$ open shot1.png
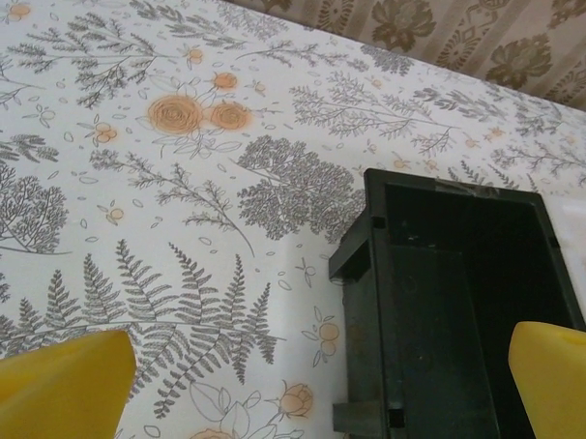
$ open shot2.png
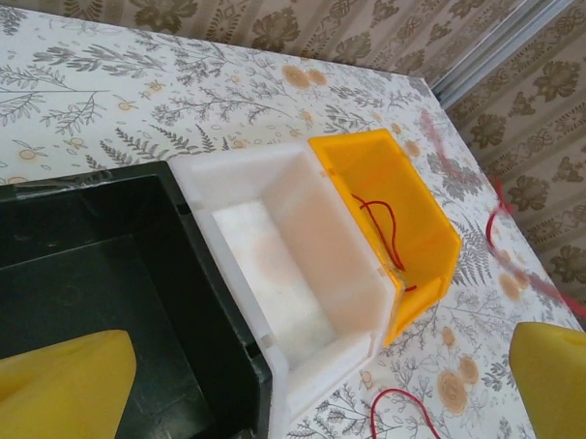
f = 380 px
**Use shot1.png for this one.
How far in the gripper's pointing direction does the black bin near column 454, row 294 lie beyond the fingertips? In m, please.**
approx. 0.149 metres

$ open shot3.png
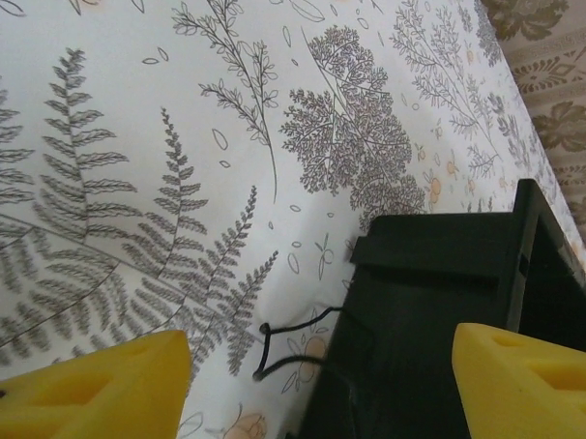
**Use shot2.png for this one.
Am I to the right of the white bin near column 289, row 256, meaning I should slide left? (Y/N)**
Y

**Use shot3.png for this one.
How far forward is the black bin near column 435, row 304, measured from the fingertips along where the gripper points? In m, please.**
approx. 0.044 metres

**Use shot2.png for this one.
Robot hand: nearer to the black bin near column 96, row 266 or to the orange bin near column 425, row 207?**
the black bin

